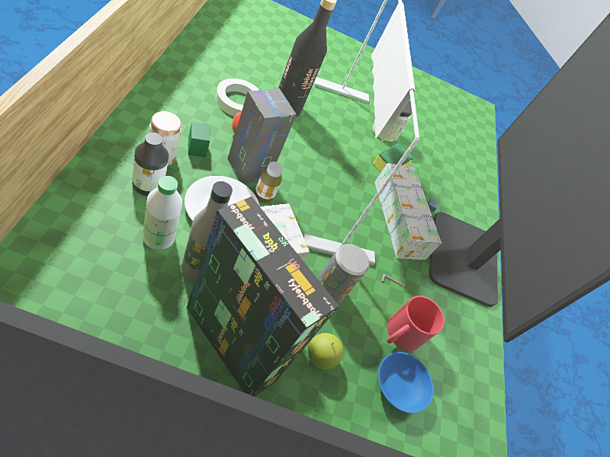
Prompt: For my depth test, please say which of pixel (x=320, y=79) and the bottle at (x=269, y=183) is the farther object.
Response: pixel (x=320, y=79)

Prompt: distance camera the mug at (x=421, y=317)
Report lengths in cm. No need to be exact.
Response: 97

Prompt: Check whether the distance from the camera to pixel (x=481, y=108) is below 200 centimetres. Return a boolean.
Response: True

Prompt: How long would a straight line from pixel (x=35, y=441) to the mug at (x=421, y=317) be? Report lengths in cm. No need to be exact.
Response: 78

Prompt: What is the depth value of pixel (x=578, y=310)? Report lengths in cm. No need to be exact.
Response: 226

Prompt: quick check: pixel (x=250, y=342) or pixel (x=35, y=441) closer to cam?
Response: pixel (x=250, y=342)

